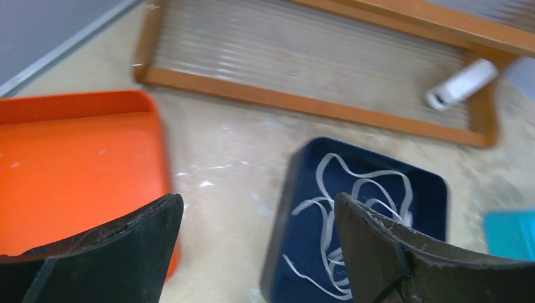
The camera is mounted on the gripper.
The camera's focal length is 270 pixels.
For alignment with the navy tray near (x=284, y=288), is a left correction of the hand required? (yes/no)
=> no
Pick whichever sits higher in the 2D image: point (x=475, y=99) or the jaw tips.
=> point (x=475, y=99)
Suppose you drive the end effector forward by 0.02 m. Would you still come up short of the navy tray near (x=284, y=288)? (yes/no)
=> no
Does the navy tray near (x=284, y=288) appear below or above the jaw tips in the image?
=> below
